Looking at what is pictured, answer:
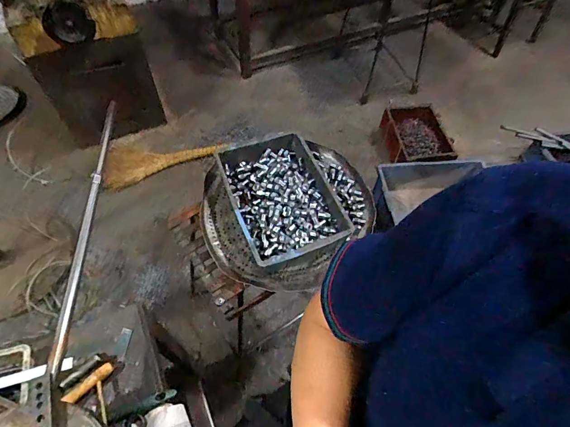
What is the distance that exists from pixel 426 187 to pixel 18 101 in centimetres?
238.6

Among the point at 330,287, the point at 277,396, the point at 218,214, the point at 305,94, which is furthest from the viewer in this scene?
the point at 305,94

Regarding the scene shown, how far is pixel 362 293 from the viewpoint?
345mm

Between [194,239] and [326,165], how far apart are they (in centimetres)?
36.5

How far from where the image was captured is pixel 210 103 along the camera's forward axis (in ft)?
6.752

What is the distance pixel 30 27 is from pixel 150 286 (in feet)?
3.430

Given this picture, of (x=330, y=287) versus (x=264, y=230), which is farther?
(x=264, y=230)

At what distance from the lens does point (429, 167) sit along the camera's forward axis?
1572mm

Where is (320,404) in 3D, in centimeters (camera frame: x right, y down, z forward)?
(3.3, 17.9, 32.9)

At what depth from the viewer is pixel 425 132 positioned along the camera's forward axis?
1752 millimetres

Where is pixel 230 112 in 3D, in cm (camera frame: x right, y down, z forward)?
(-32.7, -60.6, 210.6)

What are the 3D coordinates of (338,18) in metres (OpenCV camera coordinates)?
(0.368, -1.339, 2.408)

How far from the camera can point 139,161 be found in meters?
1.686

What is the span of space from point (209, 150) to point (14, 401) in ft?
4.435

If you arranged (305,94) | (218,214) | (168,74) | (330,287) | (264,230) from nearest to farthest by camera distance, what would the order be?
(330,287), (264,230), (218,214), (168,74), (305,94)

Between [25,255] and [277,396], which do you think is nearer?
[277,396]

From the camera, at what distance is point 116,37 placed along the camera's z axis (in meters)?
1.433

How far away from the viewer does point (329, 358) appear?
0.351 metres

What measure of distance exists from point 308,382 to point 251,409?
0.938ft

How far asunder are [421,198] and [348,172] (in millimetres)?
1039

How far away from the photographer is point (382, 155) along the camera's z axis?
68.30 inches

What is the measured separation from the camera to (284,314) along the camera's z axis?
132.2 cm
